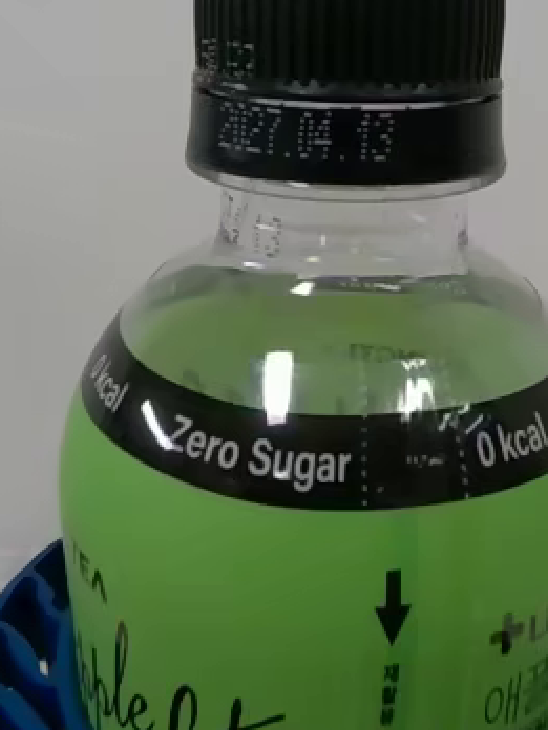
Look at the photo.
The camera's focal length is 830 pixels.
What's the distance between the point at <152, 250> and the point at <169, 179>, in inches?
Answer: 1.4 in
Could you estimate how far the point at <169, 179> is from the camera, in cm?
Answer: 36.8 cm
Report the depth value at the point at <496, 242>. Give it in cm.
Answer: 33.2 cm
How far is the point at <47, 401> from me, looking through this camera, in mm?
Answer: 427 mm
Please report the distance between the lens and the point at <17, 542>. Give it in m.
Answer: 0.465 m
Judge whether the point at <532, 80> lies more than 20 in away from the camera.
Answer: No
